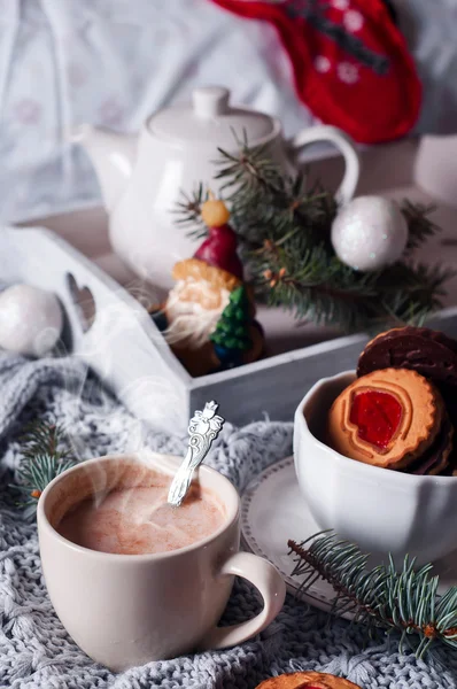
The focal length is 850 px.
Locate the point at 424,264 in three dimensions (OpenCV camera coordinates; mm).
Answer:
(243, -99, 1060)

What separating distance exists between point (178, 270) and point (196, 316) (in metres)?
0.05

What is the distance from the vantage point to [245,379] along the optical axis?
2.51ft

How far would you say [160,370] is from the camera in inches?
30.2

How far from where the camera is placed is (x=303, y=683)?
494 mm

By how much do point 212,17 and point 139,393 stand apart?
0.93 metres

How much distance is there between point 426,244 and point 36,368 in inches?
22.8

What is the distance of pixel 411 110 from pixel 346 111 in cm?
13

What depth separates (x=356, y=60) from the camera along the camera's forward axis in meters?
1.53

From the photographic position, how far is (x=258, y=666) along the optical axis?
558 mm

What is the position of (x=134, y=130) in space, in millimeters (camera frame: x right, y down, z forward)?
(-164, -376, 1500)

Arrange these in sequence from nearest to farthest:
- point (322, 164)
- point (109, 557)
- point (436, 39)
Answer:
point (109, 557)
point (322, 164)
point (436, 39)

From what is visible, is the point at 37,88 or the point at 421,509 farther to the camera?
the point at 37,88

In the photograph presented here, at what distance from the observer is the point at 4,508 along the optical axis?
711 millimetres

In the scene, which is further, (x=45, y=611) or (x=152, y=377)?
(x=152, y=377)

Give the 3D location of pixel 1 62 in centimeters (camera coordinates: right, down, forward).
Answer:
(-38, -48, 144)

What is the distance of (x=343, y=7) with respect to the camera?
152cm

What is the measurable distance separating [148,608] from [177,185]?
55 cm

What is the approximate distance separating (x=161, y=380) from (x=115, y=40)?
0.90 m

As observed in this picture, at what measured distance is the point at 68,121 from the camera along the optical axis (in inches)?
58.4

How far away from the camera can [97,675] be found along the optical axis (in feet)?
1.76

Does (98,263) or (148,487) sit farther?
(98,263)

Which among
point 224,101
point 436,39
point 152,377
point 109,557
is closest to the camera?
point 109,557
